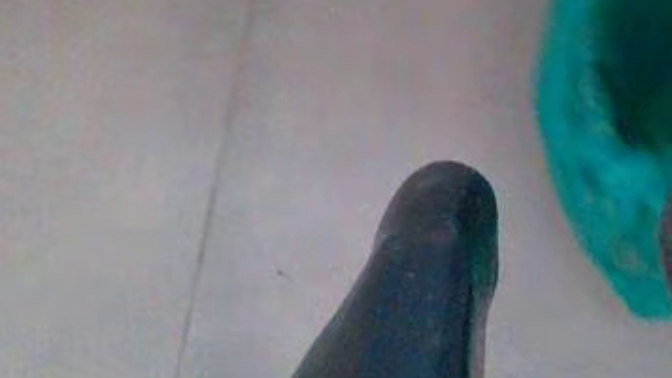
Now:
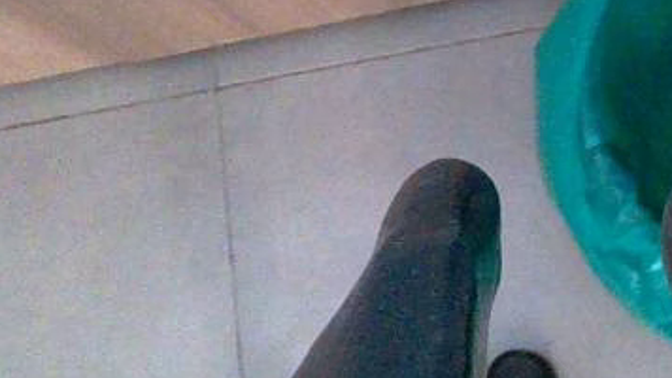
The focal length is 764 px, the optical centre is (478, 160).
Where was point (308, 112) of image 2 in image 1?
[338, 6]
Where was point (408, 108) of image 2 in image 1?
[431, 27]
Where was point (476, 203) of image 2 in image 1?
on the gripper
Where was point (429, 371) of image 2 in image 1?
on the gripper
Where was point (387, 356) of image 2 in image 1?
on the gripper
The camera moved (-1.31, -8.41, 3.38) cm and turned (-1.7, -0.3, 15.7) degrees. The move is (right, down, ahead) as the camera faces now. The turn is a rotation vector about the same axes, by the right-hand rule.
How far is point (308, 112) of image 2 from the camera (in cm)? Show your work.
Same point in image 1: (338, 6)
Lens distortion: small
Without the rotation = (338, 6) rotated by (1.7, 0.3, -15.7) degrees = (302, 26)
Parallax in y = 26 − 112 = -86 px
Pixels from centre = 26 − 160 = -134 px
Depth = (focal length × move down − pixels from centre × move ahead) / parallax = (764 × (-8.41) − (-134) × 3.38) / (-86) = (-6425.24 − (-452.92)) / (-86) = -5972.32 / (-86) = 69.4 cm
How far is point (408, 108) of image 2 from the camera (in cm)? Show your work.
Same point in image 1: (431, 27)
Lens distortion: small
Without the rotation = (431, 27) rotated by (1.7, 0.3, -15.7) degrees = (397, 21)
Parallax in y = 21 − 108 = -87 px
Pixels from centre = 21 − 160 = -139 px
Depth = (focal length × move down − pixels from centre × move ahead) / parallax = (764 × (-8.41) − (-139) × 3.38) / (-87) = (-6425.24 − (-469.82)) / (-87) = -5955.42 / (-87) = 68.5 cm
